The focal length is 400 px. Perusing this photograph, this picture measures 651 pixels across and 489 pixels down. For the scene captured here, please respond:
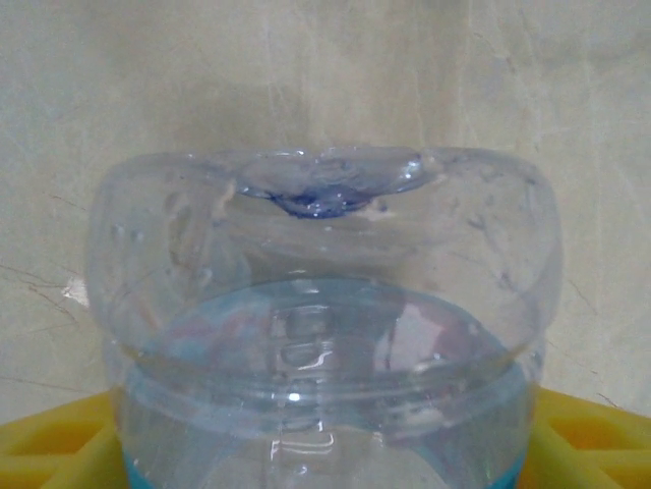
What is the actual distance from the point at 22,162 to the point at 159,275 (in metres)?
0.04

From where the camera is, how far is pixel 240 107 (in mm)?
96

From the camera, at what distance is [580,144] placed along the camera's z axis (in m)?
0.11

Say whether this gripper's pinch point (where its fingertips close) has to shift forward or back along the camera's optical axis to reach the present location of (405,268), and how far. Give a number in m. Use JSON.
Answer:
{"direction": "forward", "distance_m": 0.022}

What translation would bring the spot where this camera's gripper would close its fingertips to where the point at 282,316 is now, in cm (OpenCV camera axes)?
(-1.1, -1.6, 1.7)

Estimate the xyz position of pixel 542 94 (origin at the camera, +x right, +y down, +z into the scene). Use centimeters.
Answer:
(6.1, -4.1, 10.8)

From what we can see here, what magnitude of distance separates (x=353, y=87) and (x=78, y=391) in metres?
0.11

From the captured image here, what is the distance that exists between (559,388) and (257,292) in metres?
0.11

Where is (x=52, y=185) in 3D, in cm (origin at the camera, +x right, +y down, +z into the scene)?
(-6.3, -1.4, 9.4)

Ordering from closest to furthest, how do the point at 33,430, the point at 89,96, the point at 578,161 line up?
the point at 33,430, the point at 89,96, the point at 578,161

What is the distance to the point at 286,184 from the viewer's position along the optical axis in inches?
4.03

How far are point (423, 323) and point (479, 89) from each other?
6.7 centimetres

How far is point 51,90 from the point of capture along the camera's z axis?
89 millimetres

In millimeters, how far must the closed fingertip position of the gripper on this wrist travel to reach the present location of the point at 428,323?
42

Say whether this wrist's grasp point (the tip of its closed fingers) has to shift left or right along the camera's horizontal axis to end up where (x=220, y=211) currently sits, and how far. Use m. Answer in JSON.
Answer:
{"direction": "left", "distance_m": 0.026}

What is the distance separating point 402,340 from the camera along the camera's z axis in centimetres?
11.6

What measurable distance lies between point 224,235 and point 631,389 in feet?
0.50

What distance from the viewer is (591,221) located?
0.397 feet

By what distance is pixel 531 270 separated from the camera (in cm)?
12.2

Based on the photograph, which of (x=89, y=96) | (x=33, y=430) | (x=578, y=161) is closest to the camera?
(x=33, y=430)

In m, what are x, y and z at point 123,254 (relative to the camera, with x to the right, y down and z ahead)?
(-0.050, 0.002, 0.101)

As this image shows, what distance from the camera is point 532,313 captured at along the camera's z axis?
0.414 feet

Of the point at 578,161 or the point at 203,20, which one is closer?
the point at 203,20

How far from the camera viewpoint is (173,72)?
0.09 metres

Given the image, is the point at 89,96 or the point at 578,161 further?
the point at 578,161

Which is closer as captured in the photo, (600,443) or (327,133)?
(600,443)

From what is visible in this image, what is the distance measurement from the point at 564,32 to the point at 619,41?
1.7cm
